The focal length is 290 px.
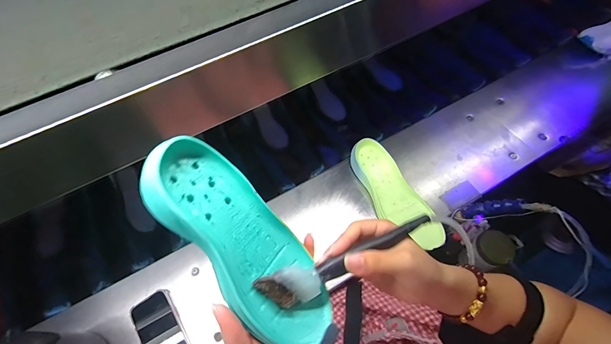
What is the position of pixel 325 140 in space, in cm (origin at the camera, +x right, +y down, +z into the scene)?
(5.5, -8.9, 82.5)

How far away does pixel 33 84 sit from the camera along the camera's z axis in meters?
0.318

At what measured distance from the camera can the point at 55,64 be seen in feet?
1.092

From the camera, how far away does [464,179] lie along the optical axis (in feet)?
2.275

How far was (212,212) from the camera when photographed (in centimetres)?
24.6

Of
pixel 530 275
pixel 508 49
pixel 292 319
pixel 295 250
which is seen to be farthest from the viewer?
pixel 530 275

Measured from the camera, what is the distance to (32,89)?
0.314 m

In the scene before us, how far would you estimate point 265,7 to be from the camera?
365 mm

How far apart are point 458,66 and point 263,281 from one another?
0.975m

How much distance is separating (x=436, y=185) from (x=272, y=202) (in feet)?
1.267

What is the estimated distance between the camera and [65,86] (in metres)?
0.317

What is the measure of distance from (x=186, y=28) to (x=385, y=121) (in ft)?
2.021

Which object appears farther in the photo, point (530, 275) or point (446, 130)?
point (530, 275)

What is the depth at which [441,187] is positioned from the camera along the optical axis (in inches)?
27.12

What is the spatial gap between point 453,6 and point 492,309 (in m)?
1.065

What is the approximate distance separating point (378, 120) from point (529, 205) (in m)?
0.432

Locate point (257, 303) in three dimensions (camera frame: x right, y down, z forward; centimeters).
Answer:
(-3.9, 10.6, 23.5)

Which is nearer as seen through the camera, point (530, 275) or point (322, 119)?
point (322, 119)

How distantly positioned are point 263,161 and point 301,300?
590 millimetres

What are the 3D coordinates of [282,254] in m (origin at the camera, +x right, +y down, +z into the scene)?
(-0.021, 0.076, 0.271)

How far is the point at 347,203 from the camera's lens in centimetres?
68.5

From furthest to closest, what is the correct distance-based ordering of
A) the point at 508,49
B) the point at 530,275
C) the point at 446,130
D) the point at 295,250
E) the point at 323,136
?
1. the point at 530,275
2. the point at 508,49
3. the point at 323,136
4. the point at 446,130
5. the point at 295,250

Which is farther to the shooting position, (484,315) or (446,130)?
(446,130)
